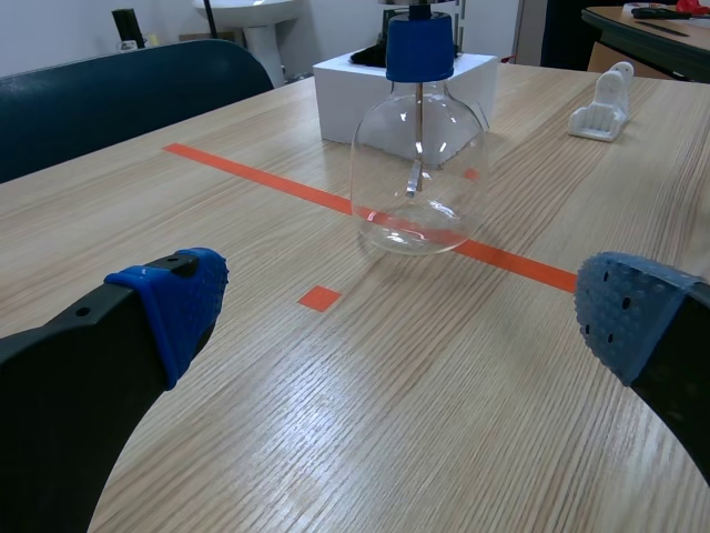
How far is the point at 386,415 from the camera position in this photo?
213 mm

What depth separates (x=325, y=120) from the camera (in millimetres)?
483

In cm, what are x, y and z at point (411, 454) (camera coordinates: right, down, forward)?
(2.3, 8.1, 19.6)

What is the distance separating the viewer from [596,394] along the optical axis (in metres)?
0.215

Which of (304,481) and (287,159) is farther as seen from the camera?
(287,159)

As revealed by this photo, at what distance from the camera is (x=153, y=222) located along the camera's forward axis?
37.2 cm

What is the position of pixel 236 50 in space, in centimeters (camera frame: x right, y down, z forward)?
(-19.1, -35.0, 67.7)

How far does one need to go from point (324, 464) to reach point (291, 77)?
2.612 m

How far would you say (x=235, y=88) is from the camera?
0.679m

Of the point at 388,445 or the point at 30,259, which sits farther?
the point at 30,259

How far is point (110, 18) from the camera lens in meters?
1.701

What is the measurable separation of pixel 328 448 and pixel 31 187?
1.426 feet

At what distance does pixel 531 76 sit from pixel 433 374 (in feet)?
2.056

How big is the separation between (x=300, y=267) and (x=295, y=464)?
14.7 cm

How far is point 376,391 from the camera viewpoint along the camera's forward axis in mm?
224

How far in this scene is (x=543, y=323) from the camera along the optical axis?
25.4 cm

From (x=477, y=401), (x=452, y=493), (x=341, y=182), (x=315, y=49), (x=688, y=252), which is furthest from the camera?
(x=315, y=49)

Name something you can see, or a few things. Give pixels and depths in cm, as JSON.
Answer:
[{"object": "flask", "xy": [419, 166], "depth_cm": 26.1}]
